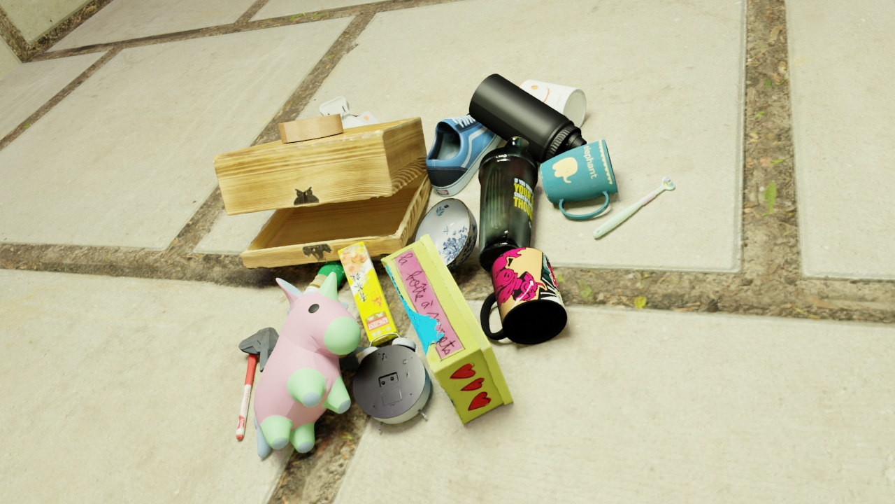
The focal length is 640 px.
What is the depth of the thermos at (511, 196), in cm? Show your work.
Edge pixels: (490, 151), (490, 272)
Actual size parallel to the image plane ≈ 18.2 cm
Size in pixels = 272 − 151 = 121 px
Depth = focal length × actual size ÷ size in pixels = 640 × 18.2 ÷ 121 = 96.3 cm
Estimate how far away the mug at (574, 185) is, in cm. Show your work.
Edge pixels: (571, 149), (592, 218)
Actual size parallel to the image plane ≈ 11.0 cm
Size in pixels = √((592 − 571)² + (218 − 149)²) = 72 px
Depth = focal length × actual size ÷ size in pixels = 640 × 11.0 ÷ 72 = 97.8 cm
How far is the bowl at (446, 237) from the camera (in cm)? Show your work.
Edge pixels: (426, 212), (472, 251)
Actual size parallel to the image plane ≈ 8.8 cm
Size in pixels = √((472 − 426)² + (251 − 212)²) = 60 px
Depth = focal length × actual size ÷ size in pixels = 640 × 8.8 ÷ 60 = 93.9 cm
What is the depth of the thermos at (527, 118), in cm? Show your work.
Edge pixels: (483, 80), (582, 145)
Actual size parallel to the image plane ≈ 19.7 cm
Size in pixels = √((582 − 483)² + (145 − 80)²) = 118 px
Depth = focal length × actual size ÷ size in pixels = 640 × 19.7 ÷ 118 = 106.8 cm
